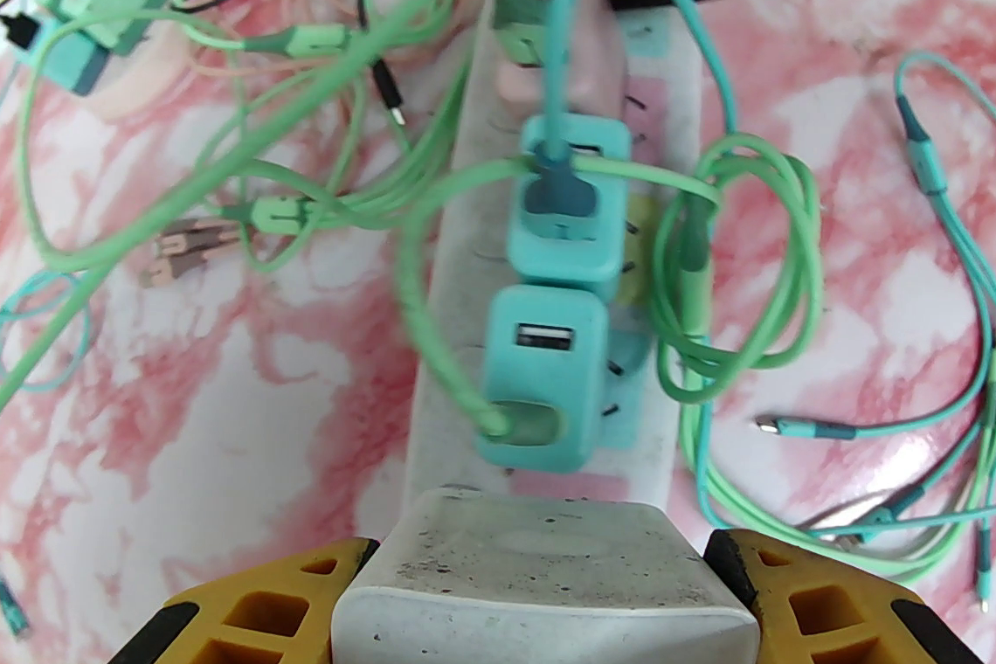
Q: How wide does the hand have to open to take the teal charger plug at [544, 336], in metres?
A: Approx. 0.026 m
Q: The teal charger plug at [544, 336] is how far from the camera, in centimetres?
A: Approx. 12.5 cm
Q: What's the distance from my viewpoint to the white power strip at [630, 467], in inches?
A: Approx. 6.3 in
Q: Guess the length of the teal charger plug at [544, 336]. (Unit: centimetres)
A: Approx. 4.0 cm
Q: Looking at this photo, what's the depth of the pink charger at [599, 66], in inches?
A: Approx. 5.5 in
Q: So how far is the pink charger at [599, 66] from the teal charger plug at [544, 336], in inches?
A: Approx. 2.7 in
